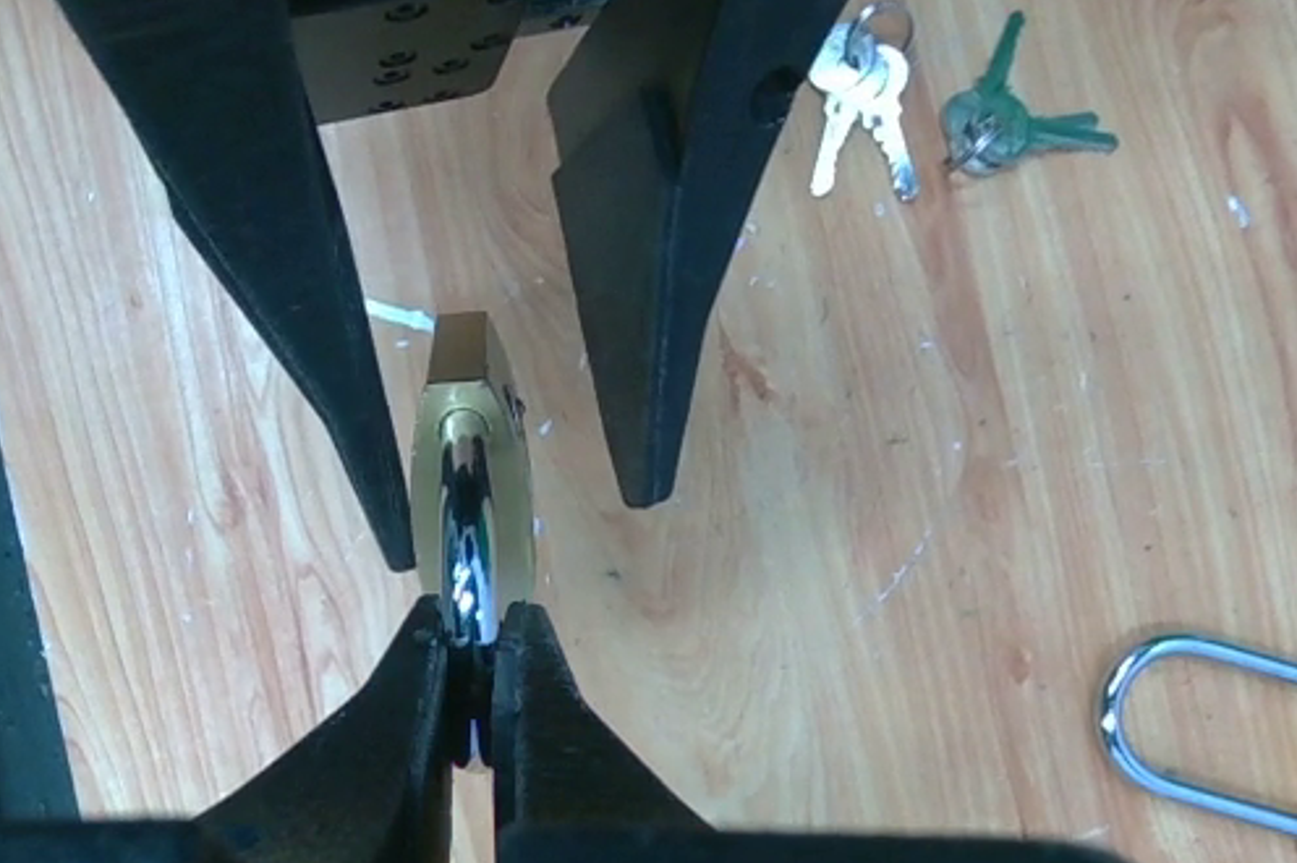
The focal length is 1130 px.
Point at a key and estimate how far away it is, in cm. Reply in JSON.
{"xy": [887, 111], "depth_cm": 31.1}
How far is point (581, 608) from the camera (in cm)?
30.8
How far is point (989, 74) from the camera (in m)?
0.31
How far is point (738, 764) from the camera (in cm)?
30.9
